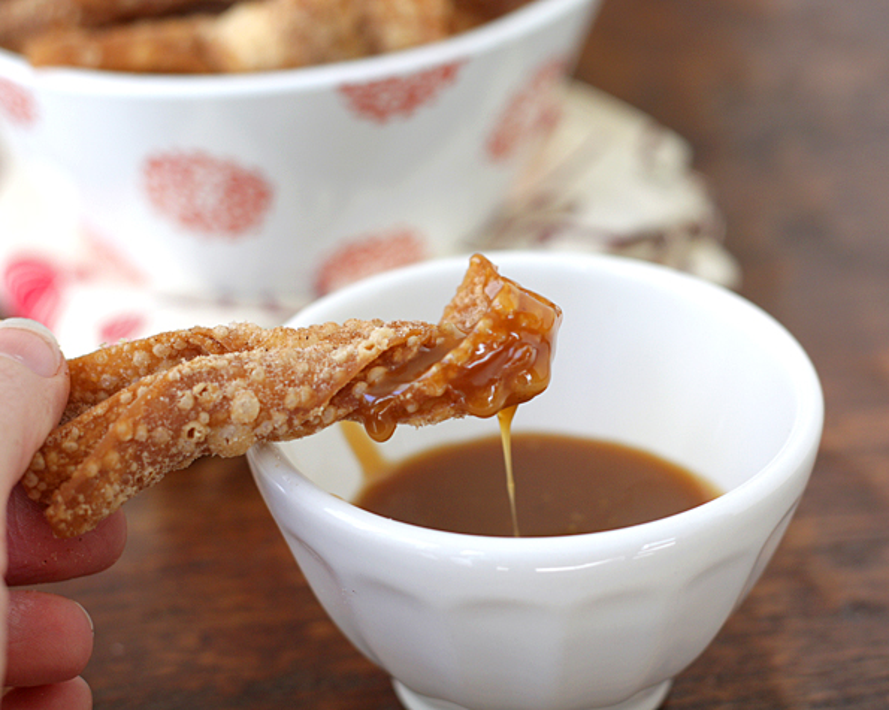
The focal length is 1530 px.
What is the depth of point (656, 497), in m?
0.310
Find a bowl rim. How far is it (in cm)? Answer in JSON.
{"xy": [614, 538], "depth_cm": 25.0}
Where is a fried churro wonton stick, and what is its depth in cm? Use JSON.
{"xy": [283, 390], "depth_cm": 26.5}
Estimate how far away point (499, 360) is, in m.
0.268
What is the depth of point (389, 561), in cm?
25.6
